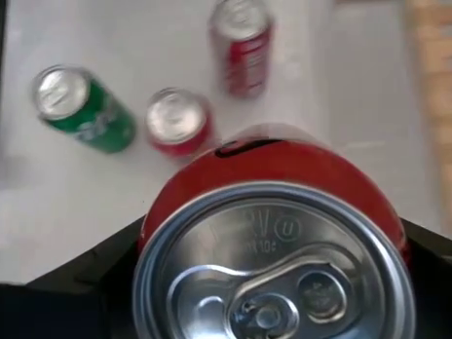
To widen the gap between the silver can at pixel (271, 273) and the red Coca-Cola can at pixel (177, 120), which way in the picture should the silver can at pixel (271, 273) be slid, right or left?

Right.

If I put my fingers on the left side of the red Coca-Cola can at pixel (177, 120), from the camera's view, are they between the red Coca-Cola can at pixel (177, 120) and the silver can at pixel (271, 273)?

No.

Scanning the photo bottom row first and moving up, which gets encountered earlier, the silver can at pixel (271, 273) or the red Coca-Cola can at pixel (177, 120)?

The silver can.

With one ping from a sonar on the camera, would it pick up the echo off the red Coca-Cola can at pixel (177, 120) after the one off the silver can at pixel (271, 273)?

Yes.

